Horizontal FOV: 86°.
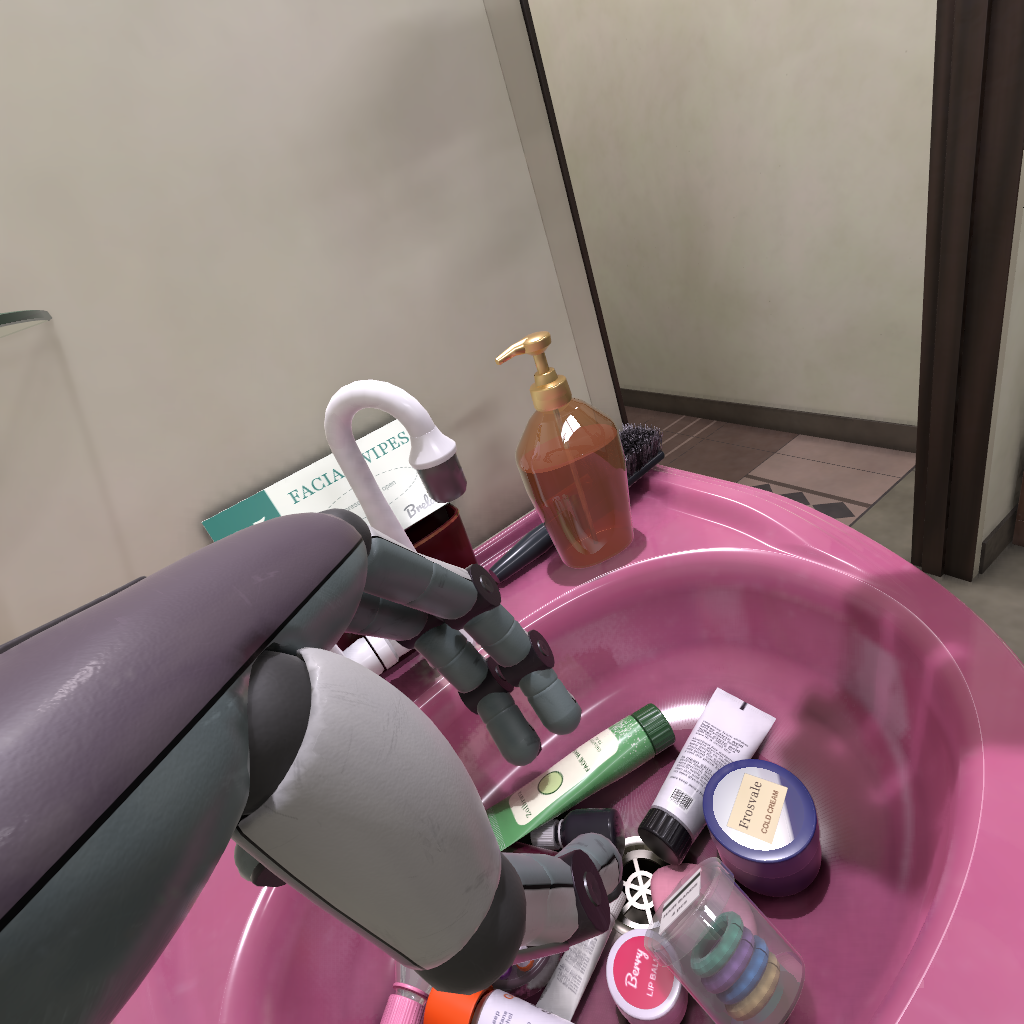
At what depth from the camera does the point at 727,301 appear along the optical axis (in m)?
1.916

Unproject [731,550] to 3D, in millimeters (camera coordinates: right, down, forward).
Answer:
(154, 27, 387)

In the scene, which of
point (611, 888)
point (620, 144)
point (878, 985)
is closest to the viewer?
point (611, 888)

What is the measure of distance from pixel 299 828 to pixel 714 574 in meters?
0.365

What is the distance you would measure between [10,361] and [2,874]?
0.348 m

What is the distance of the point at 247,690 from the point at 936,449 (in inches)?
54.72

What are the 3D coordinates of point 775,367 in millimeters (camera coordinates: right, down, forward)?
(911, -499, 1901)

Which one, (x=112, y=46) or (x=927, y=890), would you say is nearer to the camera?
(x=927, y=890)

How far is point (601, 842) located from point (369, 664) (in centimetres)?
22.6

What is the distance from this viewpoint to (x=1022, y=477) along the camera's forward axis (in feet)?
4.020

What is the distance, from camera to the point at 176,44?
291mm

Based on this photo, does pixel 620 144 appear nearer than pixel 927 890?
No

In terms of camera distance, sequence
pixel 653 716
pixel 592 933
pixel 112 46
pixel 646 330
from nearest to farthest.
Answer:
pixel 592 933 < pixel 112 46 < pixel 653 716 < pixel 646 330

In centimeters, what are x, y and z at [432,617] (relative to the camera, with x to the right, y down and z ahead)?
(-2.6, 3.5, 18.2)

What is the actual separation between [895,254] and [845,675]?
1.553m

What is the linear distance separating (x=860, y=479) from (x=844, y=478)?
4.2 centimetres

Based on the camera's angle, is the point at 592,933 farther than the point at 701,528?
No

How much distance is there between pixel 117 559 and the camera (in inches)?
13.36

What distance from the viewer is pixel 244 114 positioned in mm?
314

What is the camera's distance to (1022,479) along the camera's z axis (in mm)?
1189

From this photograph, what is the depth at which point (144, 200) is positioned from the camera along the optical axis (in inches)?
11.84

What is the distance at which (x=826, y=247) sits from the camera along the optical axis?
1.566 metres

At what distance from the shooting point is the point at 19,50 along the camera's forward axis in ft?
0.859
